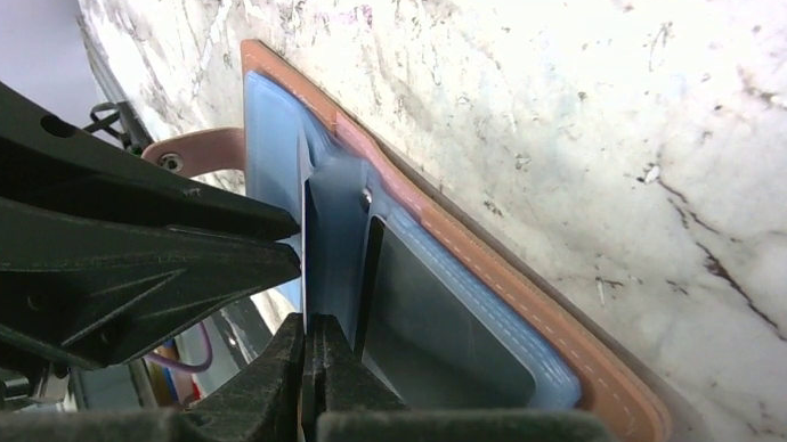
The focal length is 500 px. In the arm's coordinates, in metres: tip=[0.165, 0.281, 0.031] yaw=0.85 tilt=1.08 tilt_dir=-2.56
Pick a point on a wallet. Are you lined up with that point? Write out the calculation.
Wallet: pixel (332, 161)
Where the gripper would land, going straight down: (347, 307)
Error right in the image: about -0.011 m
Error up in the image: about 0.045 m
Image right, in the arm's axes = (cos(yaw), sin(yaw)) = (cos(0.85), sin(0.85)) = (0.660, 0.751)
Image up, in the arm's axes = (-sin(yaw), cos(yaw)) = (-0.751, 0.660)
Move = error right * image right + error up * image up = -0.011 * (0.660, 0.751) + 0.045 * (-0.751, 0.660) = (-0.041, 0.021) m
Target = tip + move = (0.165, 0.281) + (-0.041, 0.021) = (0.124, 0.302) m
Distance to move = sqrt((-0.041)^2 + 0.021^2) = 0.046 m
Lined up (within 0.02 m)? 0.046 >= 0.02, so no
